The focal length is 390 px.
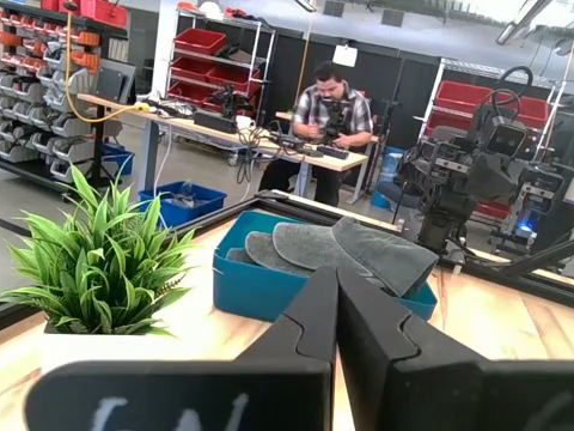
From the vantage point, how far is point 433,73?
3.630m

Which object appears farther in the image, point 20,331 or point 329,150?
point 329,150

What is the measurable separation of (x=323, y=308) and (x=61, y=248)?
238mm

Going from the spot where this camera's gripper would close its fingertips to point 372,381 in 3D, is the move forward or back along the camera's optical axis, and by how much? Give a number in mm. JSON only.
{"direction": "back", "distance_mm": 41}

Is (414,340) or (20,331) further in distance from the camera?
(20,331)

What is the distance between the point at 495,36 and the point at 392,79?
1133mm

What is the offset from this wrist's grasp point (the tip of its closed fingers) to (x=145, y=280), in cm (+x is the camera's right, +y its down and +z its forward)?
(-11.1, 2.5, 16.0)

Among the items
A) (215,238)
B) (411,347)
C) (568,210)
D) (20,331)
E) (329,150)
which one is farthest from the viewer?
(568,210)

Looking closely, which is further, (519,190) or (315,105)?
(315,105)

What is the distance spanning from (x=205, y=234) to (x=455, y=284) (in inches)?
18.03

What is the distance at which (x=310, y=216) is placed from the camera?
2.801 ft

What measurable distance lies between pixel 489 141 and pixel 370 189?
322.5cm

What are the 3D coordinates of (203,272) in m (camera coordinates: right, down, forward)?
(-0.115, 0.079, 0.541)

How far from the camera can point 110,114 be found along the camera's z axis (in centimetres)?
263.2

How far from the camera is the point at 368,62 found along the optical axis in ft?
12.395

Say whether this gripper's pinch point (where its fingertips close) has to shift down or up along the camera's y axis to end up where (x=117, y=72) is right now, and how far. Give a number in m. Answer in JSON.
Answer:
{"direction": "up", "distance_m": 0.982}

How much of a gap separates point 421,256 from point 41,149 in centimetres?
313.2

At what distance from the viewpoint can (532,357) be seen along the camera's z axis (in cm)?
50.2

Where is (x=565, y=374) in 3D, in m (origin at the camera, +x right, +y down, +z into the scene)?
(0.025, 0.014, 0.034)

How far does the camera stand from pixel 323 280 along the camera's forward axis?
94 mm

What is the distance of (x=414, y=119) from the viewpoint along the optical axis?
3700 mm

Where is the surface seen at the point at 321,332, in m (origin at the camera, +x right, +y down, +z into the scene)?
(0.006, 0.020, 0.068)

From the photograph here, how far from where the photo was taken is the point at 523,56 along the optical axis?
147.37 inches

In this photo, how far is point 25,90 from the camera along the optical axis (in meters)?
2.790

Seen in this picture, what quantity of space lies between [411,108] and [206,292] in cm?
364.0

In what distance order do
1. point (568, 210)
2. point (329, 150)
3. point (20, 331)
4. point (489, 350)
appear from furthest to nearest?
point (568, 210)
point (329, 150)
point (489, 350)
point (20, 331)

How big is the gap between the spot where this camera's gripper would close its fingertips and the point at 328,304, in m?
0.030
